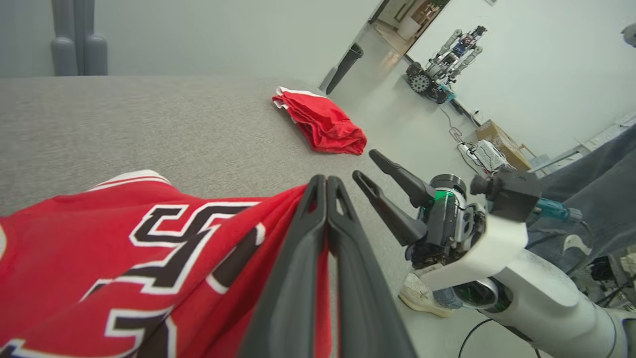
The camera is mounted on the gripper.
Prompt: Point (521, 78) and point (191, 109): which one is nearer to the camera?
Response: The nearer one is point (191, 109).

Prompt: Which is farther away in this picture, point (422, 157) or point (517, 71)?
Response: Point (517, 71), I'd say.

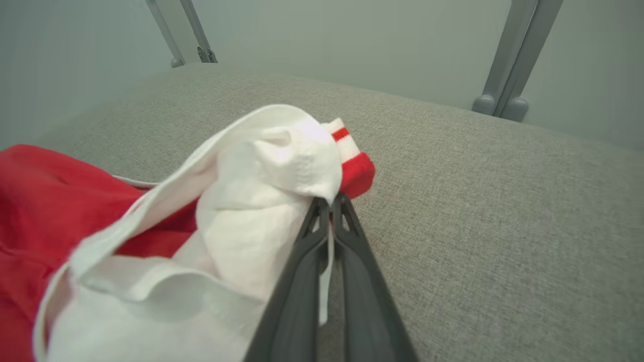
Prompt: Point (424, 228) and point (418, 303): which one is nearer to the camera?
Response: The nearer one is point (418, 303).

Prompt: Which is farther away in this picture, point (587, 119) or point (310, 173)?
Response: Point (587, 119), I'd say.

